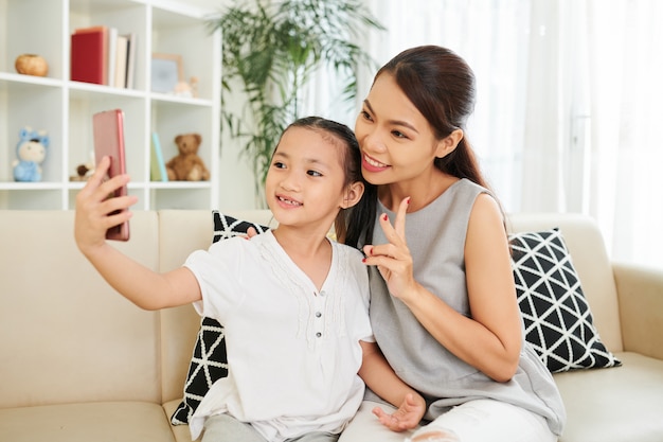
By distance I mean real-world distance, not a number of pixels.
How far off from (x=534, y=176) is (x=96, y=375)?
80.4 inches

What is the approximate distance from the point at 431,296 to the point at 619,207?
5.45 ft

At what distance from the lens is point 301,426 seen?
51.3 inches

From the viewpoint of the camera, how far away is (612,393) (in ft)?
5.55

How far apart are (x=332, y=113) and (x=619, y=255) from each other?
1882mm

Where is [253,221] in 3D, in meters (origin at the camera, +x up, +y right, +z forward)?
(0.00, -0.21, 1.82)

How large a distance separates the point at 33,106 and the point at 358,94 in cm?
167

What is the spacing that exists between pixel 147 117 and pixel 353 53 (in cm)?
111

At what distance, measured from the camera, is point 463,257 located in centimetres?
140

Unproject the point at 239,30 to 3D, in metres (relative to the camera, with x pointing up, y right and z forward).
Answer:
(1.04, -0.50, 3.73)

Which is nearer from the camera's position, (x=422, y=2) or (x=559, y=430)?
(x=559, y=430)

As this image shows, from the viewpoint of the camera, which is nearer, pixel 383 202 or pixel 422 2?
pixel 383 202

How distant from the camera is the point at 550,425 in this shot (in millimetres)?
1364

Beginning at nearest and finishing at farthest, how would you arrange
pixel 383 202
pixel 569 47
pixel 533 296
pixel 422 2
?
pixel 383 202
pixel 533 296
pixel 569 47
pixel 422 2

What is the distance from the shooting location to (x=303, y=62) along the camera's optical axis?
3660mm

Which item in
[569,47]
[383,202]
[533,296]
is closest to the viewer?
[383,202]

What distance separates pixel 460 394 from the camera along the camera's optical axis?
1.35m

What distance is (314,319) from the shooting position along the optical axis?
1321mm

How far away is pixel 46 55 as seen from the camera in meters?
2.94

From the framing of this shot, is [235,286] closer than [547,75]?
Yes

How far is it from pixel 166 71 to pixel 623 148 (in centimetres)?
217

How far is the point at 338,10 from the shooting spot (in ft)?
11.8

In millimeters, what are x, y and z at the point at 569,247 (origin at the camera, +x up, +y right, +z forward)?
(-84, 752, 2166)
